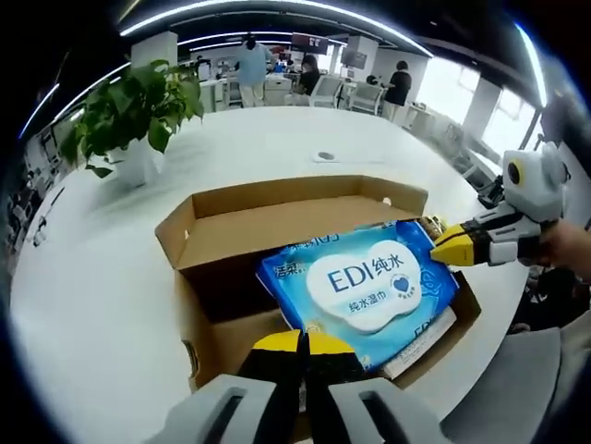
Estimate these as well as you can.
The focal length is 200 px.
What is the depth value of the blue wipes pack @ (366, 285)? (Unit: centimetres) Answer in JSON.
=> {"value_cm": 14.2}
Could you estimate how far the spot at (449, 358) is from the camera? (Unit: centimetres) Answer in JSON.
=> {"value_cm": 18.9}
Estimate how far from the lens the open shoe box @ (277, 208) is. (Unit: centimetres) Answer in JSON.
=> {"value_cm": 28.3}
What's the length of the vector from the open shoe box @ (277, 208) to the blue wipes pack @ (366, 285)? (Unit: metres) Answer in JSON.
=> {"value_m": 0.185}
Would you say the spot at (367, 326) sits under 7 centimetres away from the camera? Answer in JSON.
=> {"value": false}
